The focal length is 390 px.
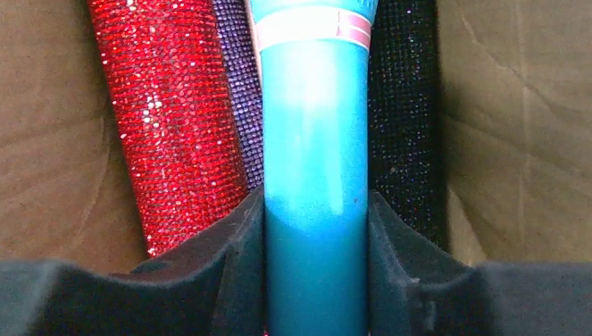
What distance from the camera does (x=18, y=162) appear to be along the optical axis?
0.389 ft

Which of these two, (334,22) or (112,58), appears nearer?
(334,22)

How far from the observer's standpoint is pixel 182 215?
0.139 metres

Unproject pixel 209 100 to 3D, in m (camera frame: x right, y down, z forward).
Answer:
(-0.030, -0.024, 0.137)

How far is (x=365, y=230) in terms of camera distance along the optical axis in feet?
0.383

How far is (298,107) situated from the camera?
10.9 centimetres

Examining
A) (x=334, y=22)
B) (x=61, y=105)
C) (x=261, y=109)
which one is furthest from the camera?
(x=261, y=109)

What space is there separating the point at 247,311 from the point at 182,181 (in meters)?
0.058

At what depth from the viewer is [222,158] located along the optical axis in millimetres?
141

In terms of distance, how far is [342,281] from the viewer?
11.2 cm

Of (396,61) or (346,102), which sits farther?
(396,61)

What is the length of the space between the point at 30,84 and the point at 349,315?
116mm

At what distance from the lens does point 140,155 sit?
13.9 cm

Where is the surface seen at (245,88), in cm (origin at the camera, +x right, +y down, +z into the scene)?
(-1.9, -3.0, 14.8)

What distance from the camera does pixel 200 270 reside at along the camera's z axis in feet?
0.230

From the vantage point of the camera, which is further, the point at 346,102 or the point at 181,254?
the point at 346,102

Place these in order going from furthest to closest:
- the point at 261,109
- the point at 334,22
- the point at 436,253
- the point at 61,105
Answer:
the point at 261,109 → the point at 61,105 → the point at 334,22 → the point at 436,253

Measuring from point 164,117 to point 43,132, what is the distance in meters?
0.035

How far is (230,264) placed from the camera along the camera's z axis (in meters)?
0.082

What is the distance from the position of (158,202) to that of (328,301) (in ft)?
0.224

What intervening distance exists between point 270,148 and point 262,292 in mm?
41

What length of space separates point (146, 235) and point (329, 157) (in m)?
0.080

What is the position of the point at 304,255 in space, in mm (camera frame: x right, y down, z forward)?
(3, 25, 112)
